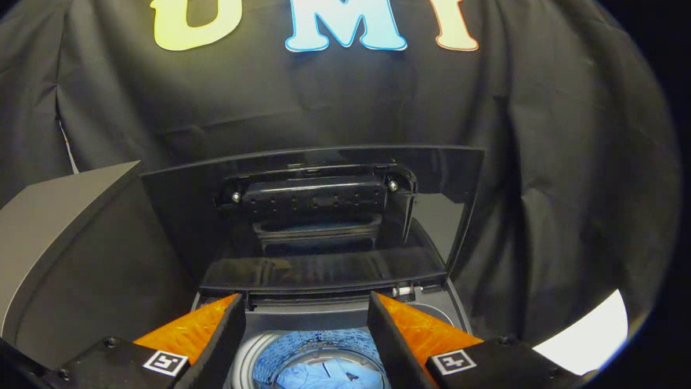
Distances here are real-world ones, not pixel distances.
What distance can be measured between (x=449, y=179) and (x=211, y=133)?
67.7cm

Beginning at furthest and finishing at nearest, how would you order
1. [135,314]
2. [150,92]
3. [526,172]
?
[526,172]
[150,92]
[135,314]

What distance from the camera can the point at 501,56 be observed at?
0.63 m

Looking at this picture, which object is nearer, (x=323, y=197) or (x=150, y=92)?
(x=323, y=197)

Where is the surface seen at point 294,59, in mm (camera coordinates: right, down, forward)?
(-126, -425, 599)

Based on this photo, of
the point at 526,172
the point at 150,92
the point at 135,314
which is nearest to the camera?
the point at 135,314

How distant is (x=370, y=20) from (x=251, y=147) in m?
0.56

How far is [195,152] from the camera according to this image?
2.259 feet

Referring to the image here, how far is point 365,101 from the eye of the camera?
26.92 inches

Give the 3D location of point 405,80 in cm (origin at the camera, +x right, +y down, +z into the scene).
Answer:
(18.4, -37.7, 66.5)

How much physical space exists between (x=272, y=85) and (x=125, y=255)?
604 mm

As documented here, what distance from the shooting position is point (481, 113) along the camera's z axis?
2.474 ft

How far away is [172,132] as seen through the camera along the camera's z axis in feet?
2.12

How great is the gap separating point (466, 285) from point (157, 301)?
1.18 m

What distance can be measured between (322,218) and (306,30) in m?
0.62

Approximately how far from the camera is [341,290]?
326 mm

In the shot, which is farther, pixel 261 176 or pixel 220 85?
pixel 220 85

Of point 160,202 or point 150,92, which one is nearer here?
point 160,202

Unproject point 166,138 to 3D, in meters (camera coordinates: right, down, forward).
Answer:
(-0.560, -0.212, 0.653)

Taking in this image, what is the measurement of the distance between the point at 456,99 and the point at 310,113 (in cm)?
46.3

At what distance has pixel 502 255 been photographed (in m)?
0.89

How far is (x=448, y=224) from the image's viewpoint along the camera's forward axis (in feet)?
0.96

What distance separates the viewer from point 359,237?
0.29 m
